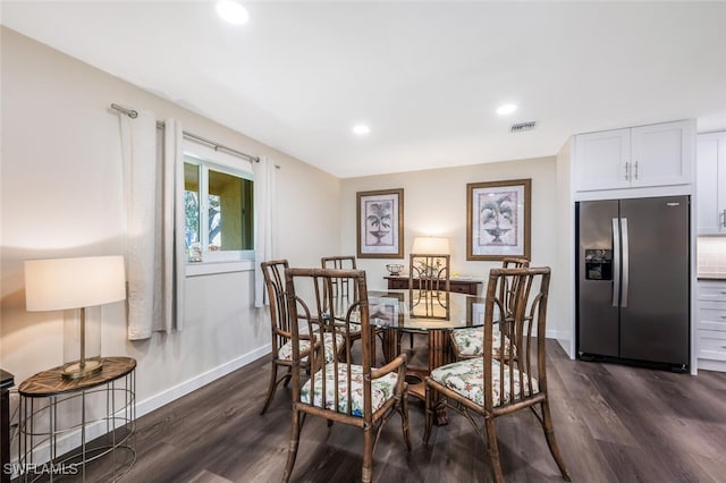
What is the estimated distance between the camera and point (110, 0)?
142 cm

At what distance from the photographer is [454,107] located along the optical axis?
249 cm

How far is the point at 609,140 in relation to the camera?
120 inches

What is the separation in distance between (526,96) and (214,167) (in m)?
2.79

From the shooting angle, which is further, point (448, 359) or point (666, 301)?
point (666, 301)

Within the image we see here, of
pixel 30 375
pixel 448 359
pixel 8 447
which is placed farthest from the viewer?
pixel 448 359

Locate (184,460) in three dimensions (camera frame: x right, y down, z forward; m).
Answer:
(-1.03, 1.26, 1.74)

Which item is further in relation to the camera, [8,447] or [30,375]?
[30,375]

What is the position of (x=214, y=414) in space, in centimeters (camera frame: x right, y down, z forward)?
(-108, 127, 222)

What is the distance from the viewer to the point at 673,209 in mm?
2848

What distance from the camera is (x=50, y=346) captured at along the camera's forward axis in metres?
1.74

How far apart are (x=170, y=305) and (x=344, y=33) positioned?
7.15 feet

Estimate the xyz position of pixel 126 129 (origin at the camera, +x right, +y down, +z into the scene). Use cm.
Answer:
(-161, -76, 207)

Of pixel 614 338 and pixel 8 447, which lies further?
pixel 614 338

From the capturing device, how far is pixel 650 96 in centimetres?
234

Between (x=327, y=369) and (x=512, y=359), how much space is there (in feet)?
3.42

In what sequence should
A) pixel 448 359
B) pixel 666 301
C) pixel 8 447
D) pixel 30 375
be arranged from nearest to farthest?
pixel 8 447 → pixel 30 375 → pixel 448 359 → pixel 666 301

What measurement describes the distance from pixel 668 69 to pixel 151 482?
391 centimetres

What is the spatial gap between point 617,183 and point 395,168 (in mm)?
2565

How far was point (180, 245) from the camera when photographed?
7.70ft

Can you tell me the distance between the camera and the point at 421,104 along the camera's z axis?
245 cm

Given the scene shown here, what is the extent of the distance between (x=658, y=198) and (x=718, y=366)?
1.71 m

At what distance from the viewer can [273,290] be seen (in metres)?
2.28
